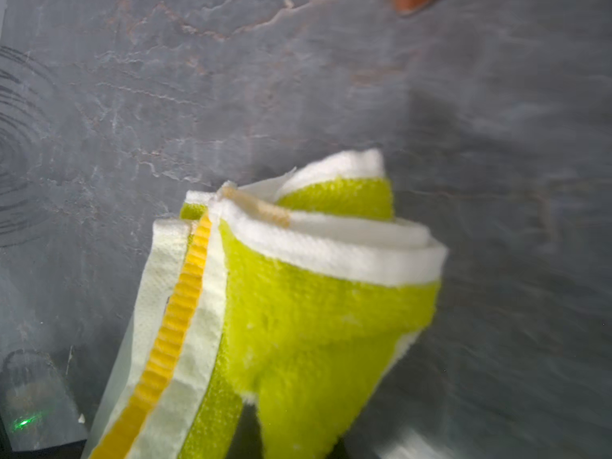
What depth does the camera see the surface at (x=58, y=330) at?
223 millimeters.
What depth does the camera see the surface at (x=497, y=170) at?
93 millimeters.
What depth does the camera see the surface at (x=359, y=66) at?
113 millimeters.
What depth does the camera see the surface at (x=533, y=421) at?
88 millimeters.
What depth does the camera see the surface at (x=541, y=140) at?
88 millimeters.
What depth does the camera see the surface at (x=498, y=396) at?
92 millimeters.
